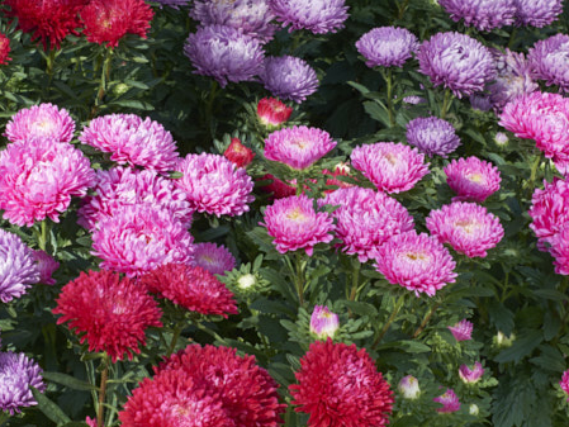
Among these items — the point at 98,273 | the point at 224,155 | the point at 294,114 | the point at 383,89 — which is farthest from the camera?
the point at 383,89

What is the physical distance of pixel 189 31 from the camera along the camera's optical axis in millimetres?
3070

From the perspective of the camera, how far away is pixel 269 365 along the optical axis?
194cm

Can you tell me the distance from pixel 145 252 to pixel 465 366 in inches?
37.0

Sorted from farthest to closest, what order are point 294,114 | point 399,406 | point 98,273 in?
point 294,114, point 399,406, point 98,273

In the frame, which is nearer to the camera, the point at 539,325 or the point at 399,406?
the point at 399,406

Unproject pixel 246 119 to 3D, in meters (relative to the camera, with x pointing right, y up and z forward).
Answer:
(-0.11, 0.28, 2.82)

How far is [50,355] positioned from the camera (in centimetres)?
216

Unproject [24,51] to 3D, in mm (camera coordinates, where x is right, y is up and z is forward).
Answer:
(-688, 429, 2445)

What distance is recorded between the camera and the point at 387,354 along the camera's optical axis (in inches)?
82.5

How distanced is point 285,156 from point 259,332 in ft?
1.36

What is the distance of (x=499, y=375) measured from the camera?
105 inches

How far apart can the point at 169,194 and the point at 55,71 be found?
675mm

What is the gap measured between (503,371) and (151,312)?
1.46 metres

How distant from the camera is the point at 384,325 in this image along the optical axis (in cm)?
207

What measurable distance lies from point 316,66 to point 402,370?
5.48 ft

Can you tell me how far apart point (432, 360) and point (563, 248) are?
0.41 metres

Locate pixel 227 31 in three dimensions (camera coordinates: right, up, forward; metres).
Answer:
(-0.17, 0.55, 2.81)

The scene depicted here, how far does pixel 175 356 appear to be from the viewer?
58.4 inches

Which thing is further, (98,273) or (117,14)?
(117,14)

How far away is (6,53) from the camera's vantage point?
7.46 feet

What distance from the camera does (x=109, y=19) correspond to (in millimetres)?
2263

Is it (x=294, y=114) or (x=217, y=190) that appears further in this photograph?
(x=294, y=114)
